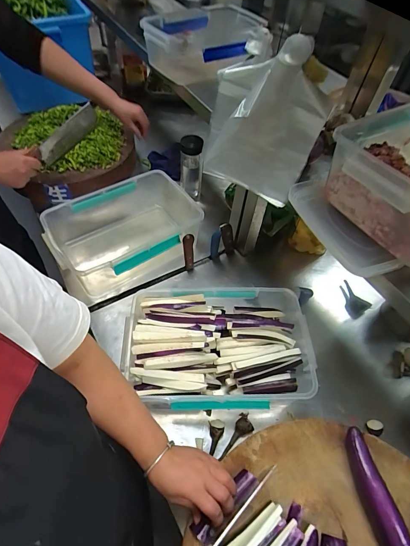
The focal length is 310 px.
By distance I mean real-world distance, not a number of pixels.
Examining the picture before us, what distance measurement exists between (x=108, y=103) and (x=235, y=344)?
868 mm

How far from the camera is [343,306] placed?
0.873 m

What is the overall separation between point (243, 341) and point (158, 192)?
0.554 metres

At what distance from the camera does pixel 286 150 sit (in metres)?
0.609

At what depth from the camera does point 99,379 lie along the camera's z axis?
1.394ft

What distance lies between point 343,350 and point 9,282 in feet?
2.483

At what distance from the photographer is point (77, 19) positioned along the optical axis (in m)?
1.069

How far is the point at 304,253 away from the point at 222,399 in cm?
54.7

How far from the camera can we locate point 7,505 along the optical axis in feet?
0.571

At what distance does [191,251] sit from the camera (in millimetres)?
838

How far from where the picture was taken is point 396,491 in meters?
0.512

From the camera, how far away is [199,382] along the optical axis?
59.4cm

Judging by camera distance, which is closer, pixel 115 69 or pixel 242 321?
pixel 242 321

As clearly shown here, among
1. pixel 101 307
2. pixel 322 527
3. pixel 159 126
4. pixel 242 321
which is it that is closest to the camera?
pixel 322 527

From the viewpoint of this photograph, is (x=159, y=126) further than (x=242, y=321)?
Yes

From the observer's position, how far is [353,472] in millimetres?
525

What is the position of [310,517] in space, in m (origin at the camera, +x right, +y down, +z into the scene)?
(0.172, 0.398, 0.487)

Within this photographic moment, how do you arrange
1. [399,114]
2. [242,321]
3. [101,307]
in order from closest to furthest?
[399,114], [242,321], [101,307]

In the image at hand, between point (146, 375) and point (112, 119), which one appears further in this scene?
point (112, 119)

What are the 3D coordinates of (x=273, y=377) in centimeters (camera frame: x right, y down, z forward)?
(14.4, 22.1, 64.7)

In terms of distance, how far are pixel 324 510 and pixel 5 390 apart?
21.41 inches

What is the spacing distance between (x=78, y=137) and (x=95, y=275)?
1.302ft

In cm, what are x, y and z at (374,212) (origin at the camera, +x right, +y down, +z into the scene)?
(25.7, -9.2, 49.1)
